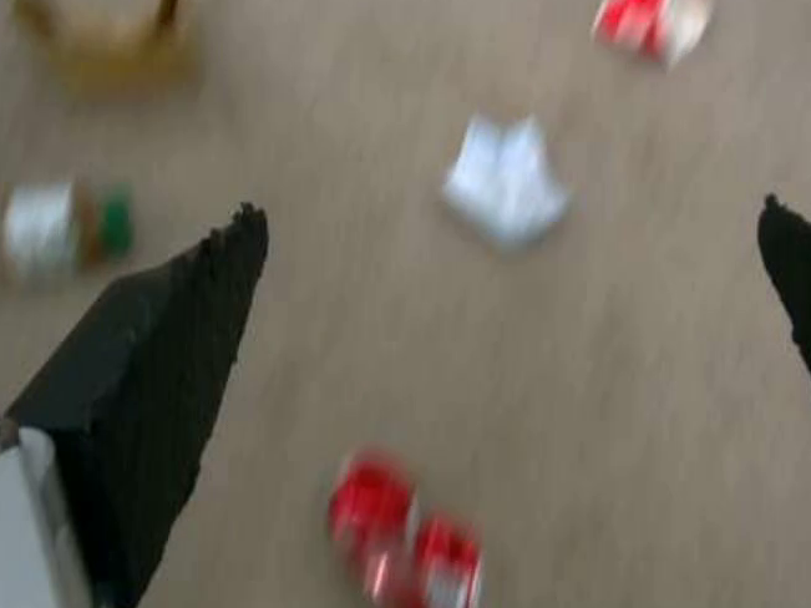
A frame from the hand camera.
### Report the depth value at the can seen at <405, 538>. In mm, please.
Approximately 424 millimetres.

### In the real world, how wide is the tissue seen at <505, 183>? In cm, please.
Approximately 11.5 centimetres.

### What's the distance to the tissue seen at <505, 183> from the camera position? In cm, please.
Approximately 62.3 centimetres.

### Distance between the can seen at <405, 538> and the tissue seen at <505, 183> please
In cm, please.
Approximately 29.2 centimetres.

